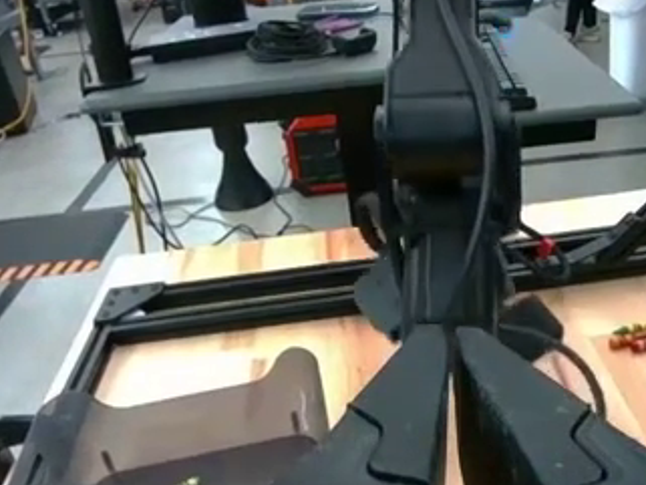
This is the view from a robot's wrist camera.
range offset pixel (x=554, y=333) behind pixel (x=481, y=361) = 0.37 m
estimated depth of pixel (x=369, y=405) = 0.07 m
farther from lens, pixel (x=500, y=373) or pixel (x=15, y=351) = pixel (x=15, y=351)
pixel (x=359, y=43) distance to camera = 0.96 m
real distance pixel (x=15, y=351) to pixel (x=79, y=483) = 1.88 m
